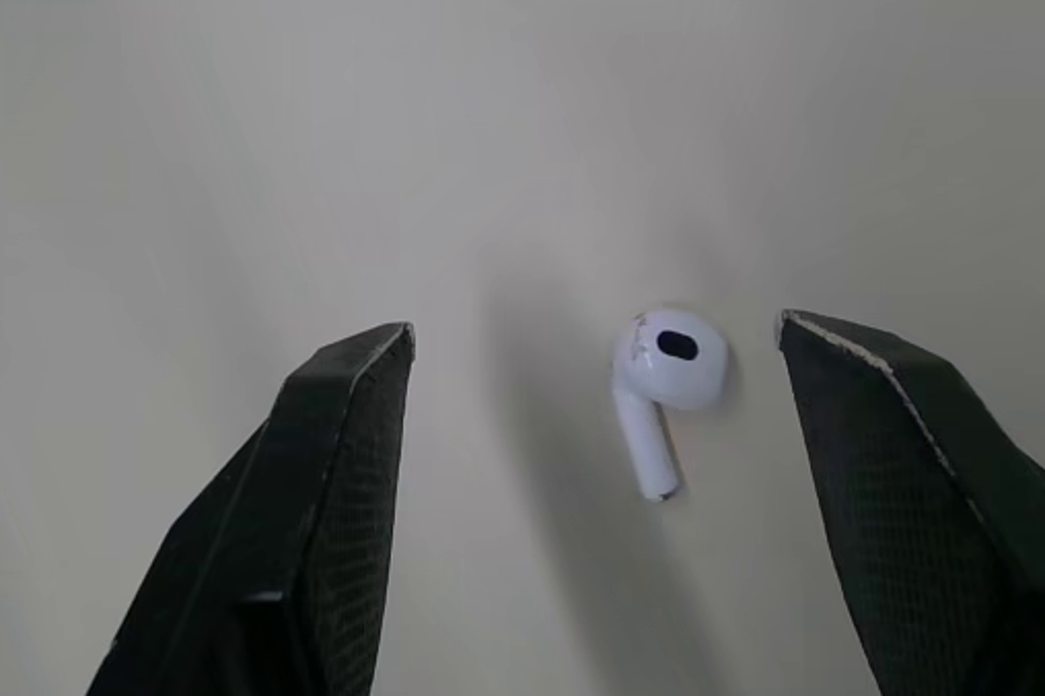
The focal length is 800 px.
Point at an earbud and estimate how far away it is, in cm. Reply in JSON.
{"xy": [669, 359], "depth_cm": 13.4}
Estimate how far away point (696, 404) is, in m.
0.134
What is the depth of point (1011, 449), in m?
0.066
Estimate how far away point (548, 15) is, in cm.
13.7
